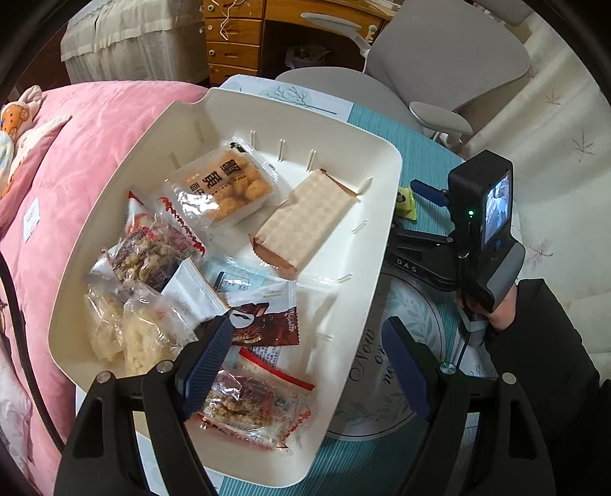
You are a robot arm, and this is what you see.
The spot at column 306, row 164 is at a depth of 10.8 in.
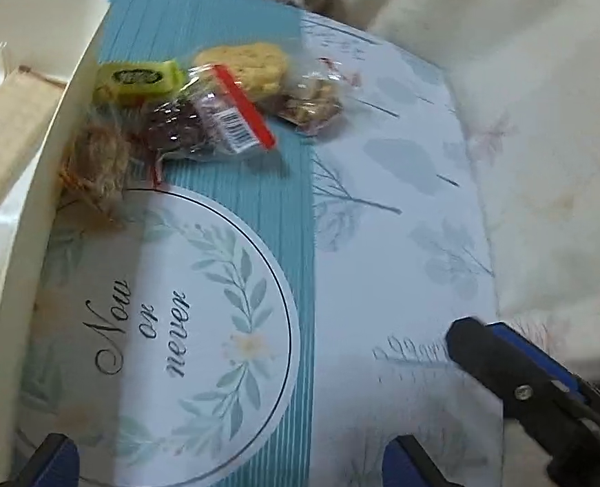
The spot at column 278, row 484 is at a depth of 9.3 in.
